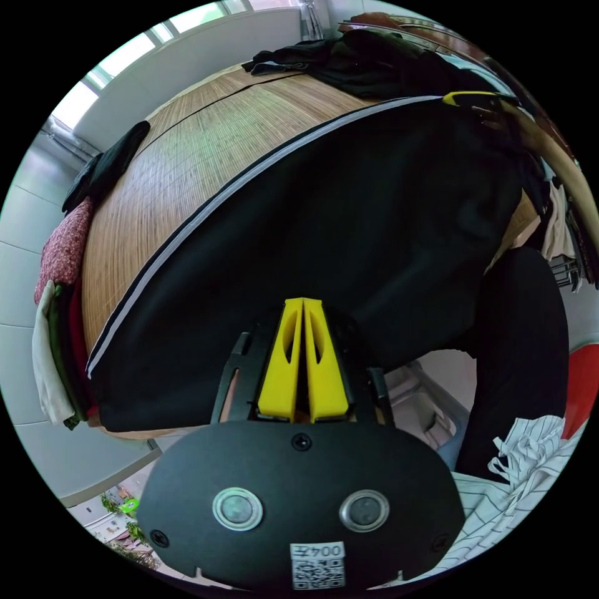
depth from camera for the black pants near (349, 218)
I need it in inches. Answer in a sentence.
The black pants near (349, 218) has a depth from the camera of 8.9 inches.
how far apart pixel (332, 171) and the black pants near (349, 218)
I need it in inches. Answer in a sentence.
Going straight from pixel (332, 171) to the black pants near (349, 218) covers 3.6 inches.
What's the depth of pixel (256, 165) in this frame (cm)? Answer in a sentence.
The camera is separated from pixel (256, 165) by 22.4 centimetres.
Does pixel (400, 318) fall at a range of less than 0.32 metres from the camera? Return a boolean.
True
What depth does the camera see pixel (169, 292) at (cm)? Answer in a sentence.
The camera is separated from pixel (169, 292) by 24.4 centimetres.
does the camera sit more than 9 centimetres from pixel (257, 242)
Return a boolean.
True
